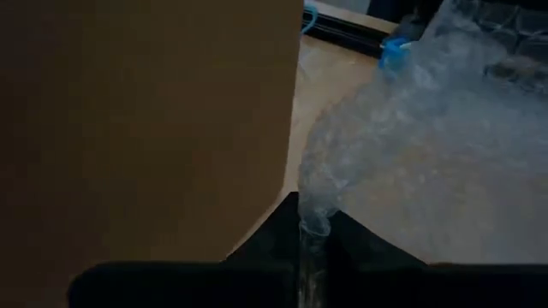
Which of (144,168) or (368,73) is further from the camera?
(368,73)

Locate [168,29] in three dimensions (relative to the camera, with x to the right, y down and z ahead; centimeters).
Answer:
(-3.9, -4.6, 9.8)

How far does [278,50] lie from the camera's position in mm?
165

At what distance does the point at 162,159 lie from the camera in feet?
0.409

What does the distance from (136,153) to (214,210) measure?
86 millimetres

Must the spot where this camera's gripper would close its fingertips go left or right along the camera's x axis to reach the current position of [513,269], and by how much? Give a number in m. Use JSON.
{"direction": "right", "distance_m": 0.019}

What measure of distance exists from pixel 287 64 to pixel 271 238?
5.52 inches

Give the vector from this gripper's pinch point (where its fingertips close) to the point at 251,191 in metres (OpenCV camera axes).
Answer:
(-0.031, 0.009, 0.120)

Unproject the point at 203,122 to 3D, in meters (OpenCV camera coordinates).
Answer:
(-0.036, -0.017, 0.137)

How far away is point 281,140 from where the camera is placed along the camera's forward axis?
0.765 feet

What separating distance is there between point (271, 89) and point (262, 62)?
0.97 inches

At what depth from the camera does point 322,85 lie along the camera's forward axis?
1.472 feet

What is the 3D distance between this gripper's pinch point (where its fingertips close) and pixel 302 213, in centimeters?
2.3

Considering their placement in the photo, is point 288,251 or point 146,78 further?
point 146,78

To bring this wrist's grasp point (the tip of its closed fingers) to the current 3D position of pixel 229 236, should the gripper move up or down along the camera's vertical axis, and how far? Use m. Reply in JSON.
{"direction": "down", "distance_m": 0.047}

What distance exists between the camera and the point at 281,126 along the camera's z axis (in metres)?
0.220

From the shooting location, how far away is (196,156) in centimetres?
14.5

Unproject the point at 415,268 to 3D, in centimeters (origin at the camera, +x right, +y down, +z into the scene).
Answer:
(1.9, 1.5, 3.7)

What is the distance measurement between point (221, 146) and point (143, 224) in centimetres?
5.7

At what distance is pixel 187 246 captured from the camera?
17.7 cm

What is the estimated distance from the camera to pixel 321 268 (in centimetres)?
8.0

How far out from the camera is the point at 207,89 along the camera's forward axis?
129 millimetres

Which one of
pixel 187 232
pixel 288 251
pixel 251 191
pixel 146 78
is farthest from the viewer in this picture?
pixel 251 191

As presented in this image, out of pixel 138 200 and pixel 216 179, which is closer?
pixel 138 200

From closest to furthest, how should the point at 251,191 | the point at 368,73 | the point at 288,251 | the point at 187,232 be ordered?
1. the point at 288,251
2. the point at 187,232
3. the point at 251,191
4. the point at 368,73

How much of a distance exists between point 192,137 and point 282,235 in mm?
84

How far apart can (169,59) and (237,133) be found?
0.071 metres
